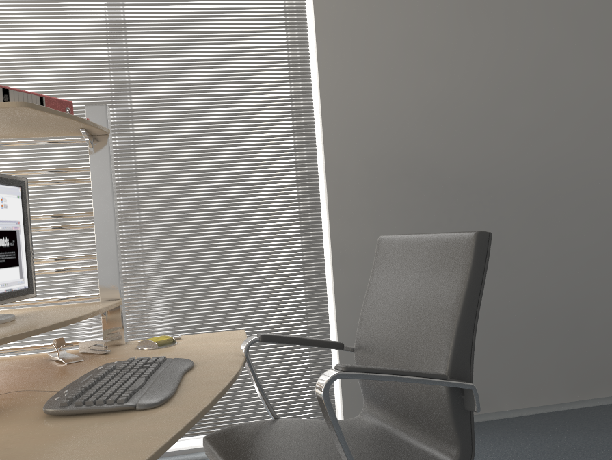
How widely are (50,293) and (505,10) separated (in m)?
2.78

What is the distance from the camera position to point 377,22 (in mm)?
3163

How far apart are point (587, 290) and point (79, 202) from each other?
2.73 m

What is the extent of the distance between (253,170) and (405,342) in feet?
5.61

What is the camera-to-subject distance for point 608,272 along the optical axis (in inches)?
132

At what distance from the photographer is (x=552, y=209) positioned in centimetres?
331

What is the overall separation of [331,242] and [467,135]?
3.07 feet

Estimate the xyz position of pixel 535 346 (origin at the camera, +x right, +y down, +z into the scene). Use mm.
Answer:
(1254, 633, 3288)

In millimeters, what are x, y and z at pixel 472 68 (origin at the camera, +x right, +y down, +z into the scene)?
(895, -863, 3247)

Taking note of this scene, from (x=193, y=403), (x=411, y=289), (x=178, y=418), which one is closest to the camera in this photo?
(x=178, y=418)

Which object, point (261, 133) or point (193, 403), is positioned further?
point (261, 133)

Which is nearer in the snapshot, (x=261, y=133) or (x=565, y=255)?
(x=261, y=133)

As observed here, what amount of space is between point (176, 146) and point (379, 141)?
1.04m

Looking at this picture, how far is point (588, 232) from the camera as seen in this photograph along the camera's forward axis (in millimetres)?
3350

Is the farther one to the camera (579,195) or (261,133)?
(579,195)

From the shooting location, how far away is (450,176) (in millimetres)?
3219

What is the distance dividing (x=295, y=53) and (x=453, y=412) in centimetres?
223

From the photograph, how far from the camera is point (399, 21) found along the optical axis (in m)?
3.18

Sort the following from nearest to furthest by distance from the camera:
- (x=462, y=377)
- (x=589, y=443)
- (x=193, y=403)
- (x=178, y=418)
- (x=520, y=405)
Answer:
(x=178, y=418) → (x=193, y=403) → (x=462, y=377) → (x=589, y=443) → (x=520, y=405)

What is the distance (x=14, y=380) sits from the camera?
5.39ft

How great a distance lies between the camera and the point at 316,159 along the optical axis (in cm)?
317

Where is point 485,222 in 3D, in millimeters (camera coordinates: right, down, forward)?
(964, -42, 3249)

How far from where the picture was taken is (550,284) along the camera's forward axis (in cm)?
331
